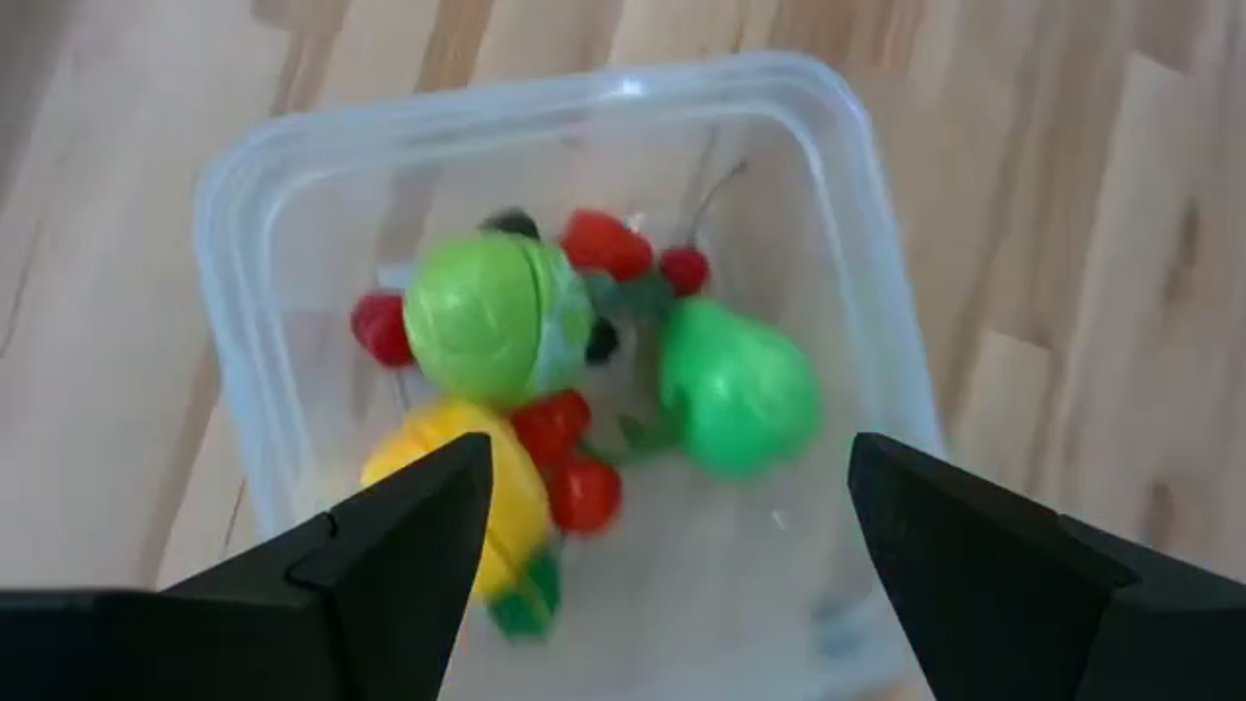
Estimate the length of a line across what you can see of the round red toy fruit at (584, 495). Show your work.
Physical size ≈ 2.4 cm
Edge pixels: (584, 456), (584, 534)
Size in pixels = 534 − 456 = 78 px
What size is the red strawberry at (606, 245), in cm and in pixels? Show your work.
Physical size ≈ 2.9 cm
Edge pixels: (565, 231), (651, 260)
Size in pixels = √((651 − 565)² + (260 − 231)²) = 91 px
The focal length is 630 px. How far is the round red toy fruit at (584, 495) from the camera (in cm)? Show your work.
Depth = focal length × physical size / size in pixels = 630 × 2.4 / 78 = 19.4 cm
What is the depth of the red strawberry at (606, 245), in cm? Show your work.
Depth = focal length × physical size / size in pixels = 630 × 2.9 / 91 = 20.1 cm
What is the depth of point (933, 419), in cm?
25.1
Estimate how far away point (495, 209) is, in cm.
21.7
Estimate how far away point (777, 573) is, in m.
0.234
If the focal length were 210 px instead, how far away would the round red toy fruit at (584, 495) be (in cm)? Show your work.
Depth = focal length × physical size / size in pixels = 210 × 2.4 / 78 = 6.5 cm
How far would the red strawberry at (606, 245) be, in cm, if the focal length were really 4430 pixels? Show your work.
Depth = focal length × physical size / size in pixels = 4430 × 2.9 / 91 = 141.2 cm
